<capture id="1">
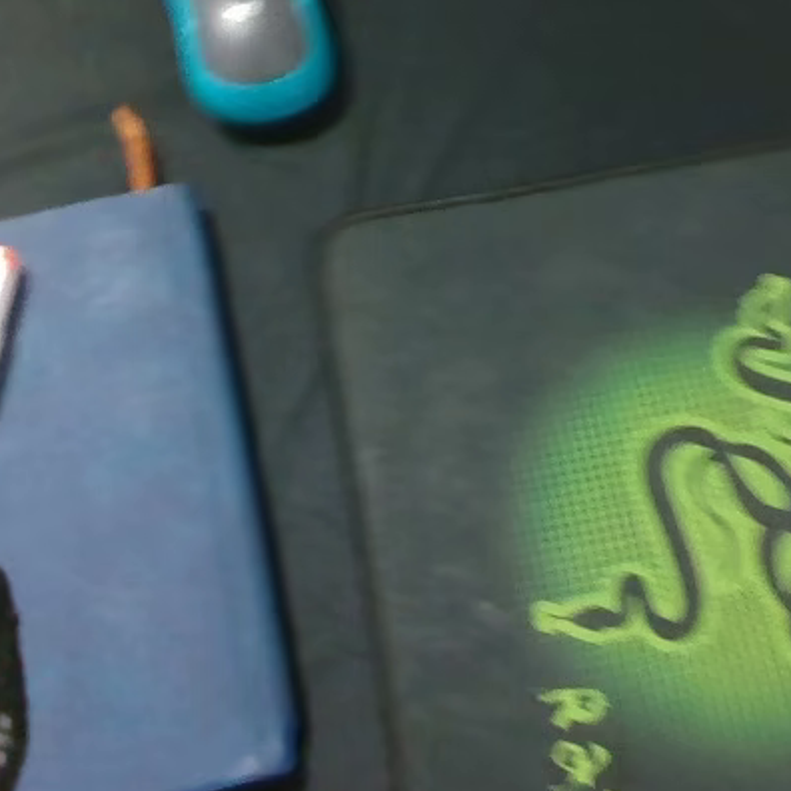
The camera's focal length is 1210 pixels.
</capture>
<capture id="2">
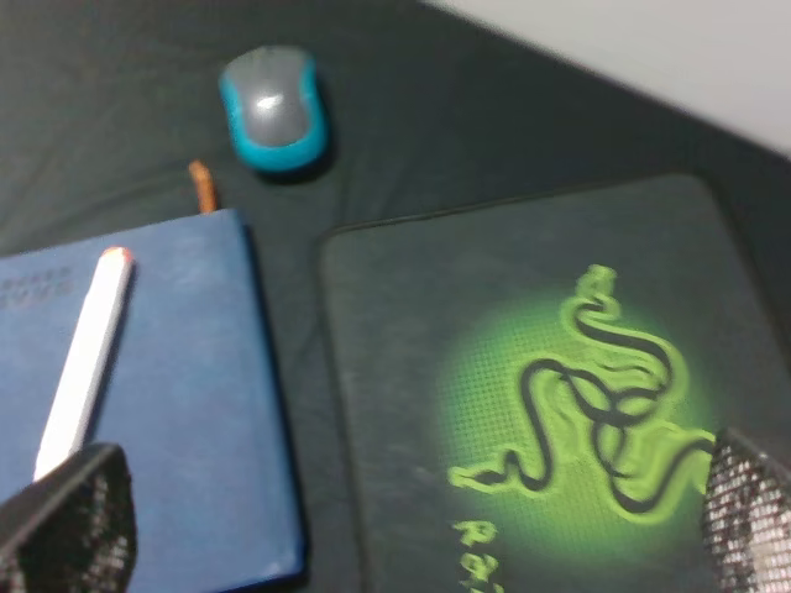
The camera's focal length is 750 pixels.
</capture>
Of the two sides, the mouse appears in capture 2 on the left.
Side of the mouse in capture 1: left.
